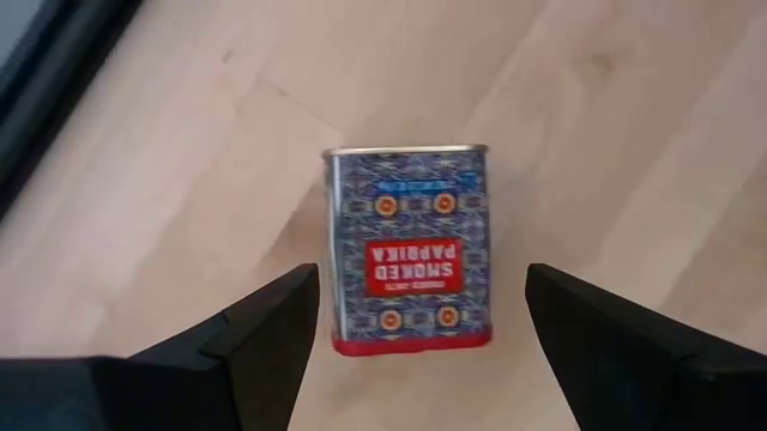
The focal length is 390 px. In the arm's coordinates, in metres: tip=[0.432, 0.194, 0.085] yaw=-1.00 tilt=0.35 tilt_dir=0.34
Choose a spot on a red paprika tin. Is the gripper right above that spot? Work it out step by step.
Red paprika tin: at (408, 250)
Where the gripper would land: (405, 269)
Error right in the image ≈ 0.001 m
Error up in the image ≈ 0.007 m
Image right, in the arm's axes = (cos(yaw), sin(yaw)) = (cos(-1.00), sin(-1.00)) = (0.540, -0.841)
Image up, in the arm's axes = (-sin(yaw), cos(yaw)) = (0.841, 0.540)
Move = error right × image right + error up × image up = 0.001 × (0.540, -0.841) + 0.007 × (0.841, 0.540) = (0.006, 0.003) m
Goal = tip + move = (0.432, 0.194) + (0.006, 0.003) = (0.438, 0.197) m
Length of the move = √(0.006² + 0.003²) = 0.007 m
Lined up (within 0.02 m)? 0.007 < 0.02, so yes
